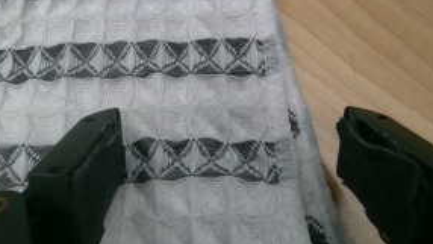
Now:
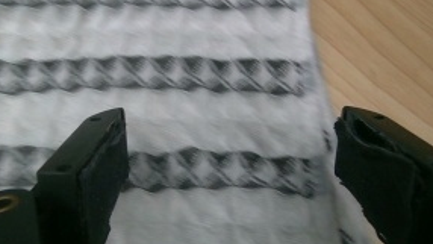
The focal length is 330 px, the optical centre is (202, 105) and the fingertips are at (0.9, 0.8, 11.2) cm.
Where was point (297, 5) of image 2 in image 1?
out of view
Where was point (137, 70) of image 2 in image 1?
[88, 58]
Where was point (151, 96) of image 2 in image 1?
[103, 85]
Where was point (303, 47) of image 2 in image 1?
[266, 24]
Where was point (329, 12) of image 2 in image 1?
out of view
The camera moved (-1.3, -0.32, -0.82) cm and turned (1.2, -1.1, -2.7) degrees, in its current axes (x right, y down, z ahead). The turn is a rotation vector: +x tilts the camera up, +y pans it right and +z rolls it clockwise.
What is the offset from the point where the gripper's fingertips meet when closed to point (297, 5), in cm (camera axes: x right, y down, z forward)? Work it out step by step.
In image 1: out of view, so can't triangulate
Depth by eye: about 13.8 cm
Right of the camera = (x - centre x) * depth / focal length = (297 - 202) * 13.8 / 330 = 4.0 cm
Down from the camera = (y - centre y) * depth / focal length = (5 - 105) * 13.8 / 330 = -4.2 cm
From the fingertips = (right, down, depth) - fingertips = (4.0, -4.2, 13.8) - (0.9, 0.8, 11.2) = (3.1, -5.0, 2.6) cm
Would closing now pinch that exact spot? no
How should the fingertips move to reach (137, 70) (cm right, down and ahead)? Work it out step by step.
In image 1: (88, 58)
Lens distortion: small
Corrected for the turn = (88, 58) rotated by (-1.2, 1.1, 2.7) degrees = (98, 60)
Parallax in x = 98 - 137 = -39 px
Pixels from centre = 98 - 202 = -104 px
Depth = (focal length * move right - pixels from centre * move ahead) / parallax = (330 * (-1.3) - (-104) * (-0.82)) / (-39) = (-429 - 85.28) / (-39) = -514.28 / (-39) = 13.2 cm
Right of the camera = (x - centre x) * depth / focal length = (137 - 202) * 13.2 / 330 = -2.6 cm
Down from the camera = (y - centre y) * depth / focal length = (70 - 105) * 13.2 / 330 = -1.4 cm
From the fingertips = (right, down, depth) - fingertips = (-2.6, -1.4, 13.2) - (0.9, 0.8, 11.2) = (-3.5, -2.2, 2.0) cm
Would closing now pinch that exact spot? no
